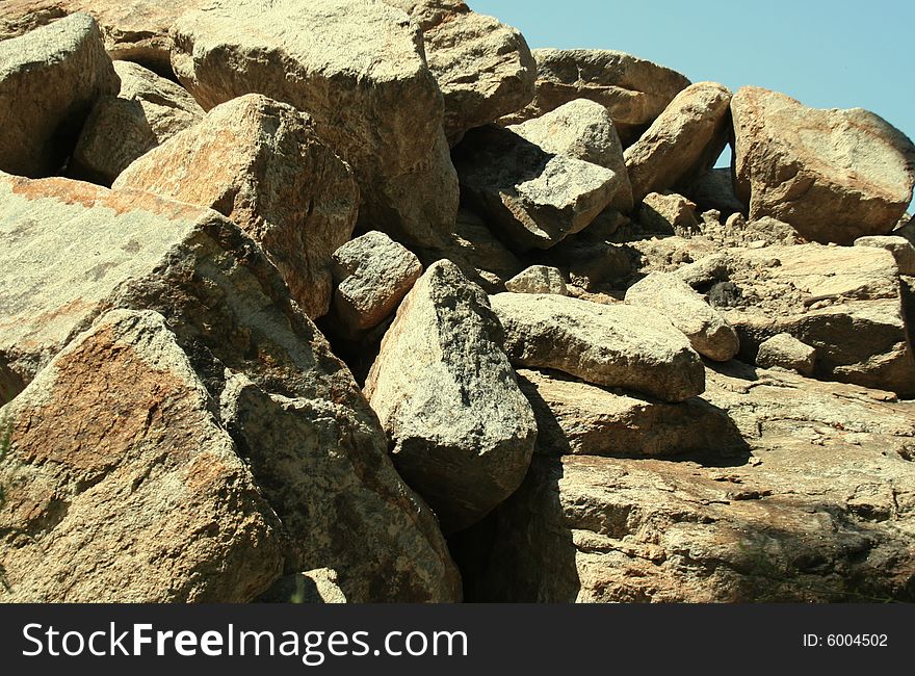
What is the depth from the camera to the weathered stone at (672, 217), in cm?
716.8
